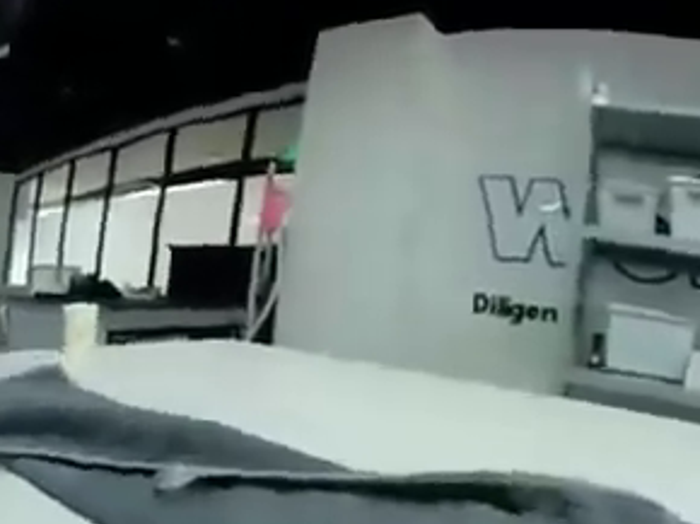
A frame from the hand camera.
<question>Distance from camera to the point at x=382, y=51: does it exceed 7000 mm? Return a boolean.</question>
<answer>False</answer>
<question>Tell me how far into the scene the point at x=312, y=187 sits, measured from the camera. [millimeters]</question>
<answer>3106 mm.</answer>
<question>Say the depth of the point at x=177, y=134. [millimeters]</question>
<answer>4701 mm.</answer>
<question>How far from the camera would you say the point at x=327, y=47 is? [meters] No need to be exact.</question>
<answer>3.16 m.</answer>
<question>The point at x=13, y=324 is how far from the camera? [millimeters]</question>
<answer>2415 mm.</answer>
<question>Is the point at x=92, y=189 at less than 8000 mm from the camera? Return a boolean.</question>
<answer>True</answer>
